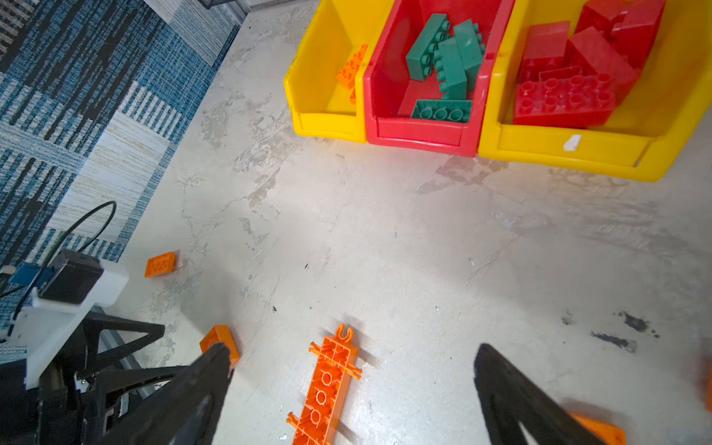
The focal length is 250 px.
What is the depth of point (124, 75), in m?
0.519
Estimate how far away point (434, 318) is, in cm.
23.6
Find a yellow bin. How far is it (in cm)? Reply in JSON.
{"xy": [631, 149], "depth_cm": 17.6}
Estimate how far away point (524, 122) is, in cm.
21.4
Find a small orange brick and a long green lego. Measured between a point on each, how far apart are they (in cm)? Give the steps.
Small orange brick: at (161, 264), depth ≈ 43.3 cm
Long green lego: at (448, 63), depth ≈ 27.1 cm
Difference in the image plane ≈ 49.1 cm
Depth difference = 43.3 - 27.1 = 16.2 cm
Straight-line distance = sqrt(difference in the image plane^2 + depth difference^2) = sqrt(49.1^2 + 16.2^2) = 51.7 cm
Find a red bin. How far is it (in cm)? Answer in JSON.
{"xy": [391, 93], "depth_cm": 29.7}
